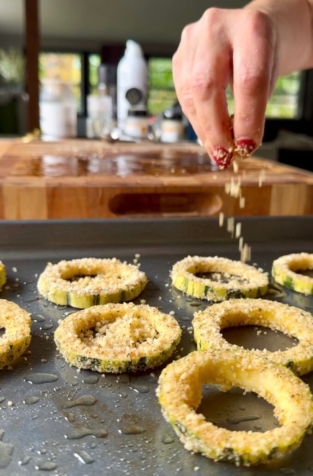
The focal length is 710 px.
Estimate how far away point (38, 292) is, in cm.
48.0
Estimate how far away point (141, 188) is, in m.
0.580
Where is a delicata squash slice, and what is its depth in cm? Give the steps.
Position in the image: (118, 338)
Opposite edges: (55, 339), (181, 334)
Apparent size = sqrt((181 - 55)^2 + (339 - 334)^2) = 126 px
Physical size: about 7.3 cm
Depth = focal length * physical size / apparent size = 710 * 7.3 / 126 = 41.1 cm
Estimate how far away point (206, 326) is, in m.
0.416
